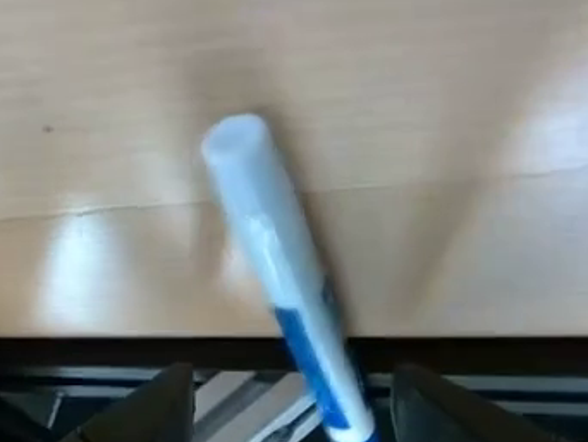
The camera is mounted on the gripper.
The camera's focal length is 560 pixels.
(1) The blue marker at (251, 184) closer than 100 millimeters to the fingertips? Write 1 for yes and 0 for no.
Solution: 1
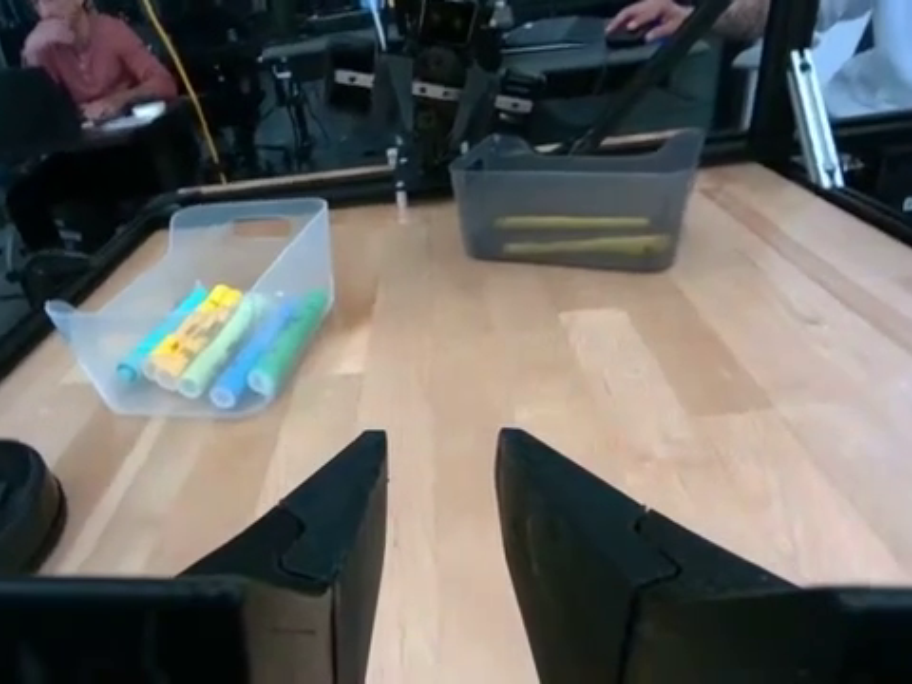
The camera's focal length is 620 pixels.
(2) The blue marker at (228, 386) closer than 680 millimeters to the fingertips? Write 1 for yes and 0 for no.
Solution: 1
